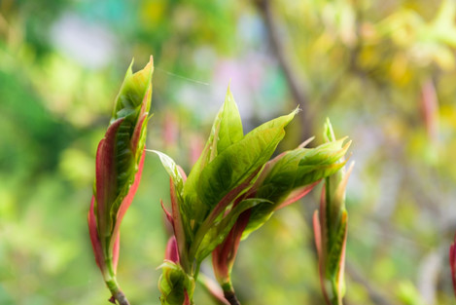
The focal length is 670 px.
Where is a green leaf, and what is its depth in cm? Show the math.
Pixel: (212, 148)
Edge pixels: (191, 216), (233, 97)
Size in pixels = √((233 - 191)² + (216 - 97)²) = 126 px
Physical size ≈ 2.6 cm
Depth = focal length · physical size / size in pixels = 670 · 2.6 / 126 = 13.8 cm
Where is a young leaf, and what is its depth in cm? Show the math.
Pixel: (119, 173)
Edge pixels: (113, 296), (150, 58)
Size in pixels = √((150 - 113)² + (296 - 58)²) = 241 px
Physical size ≈ 5.1 cm
Depth = focal length · physical size / size in pixels = 670 · 5.1 / 241 = 14.2 cm
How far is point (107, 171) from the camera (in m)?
0.143
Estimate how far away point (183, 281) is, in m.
0.140
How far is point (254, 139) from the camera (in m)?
0.134
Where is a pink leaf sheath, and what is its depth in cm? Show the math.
Pixel: (124, 209)
Edge pixels: (114, 272), (143, 150)
Size in pixels = √((143 - 114)² + (272 - 150)²) = 125 px
Physical size ≈ 2.8 cm
Depth = focal length · physical size / size in pixels = 670 · 2.8 / 125 = 15.0 cm
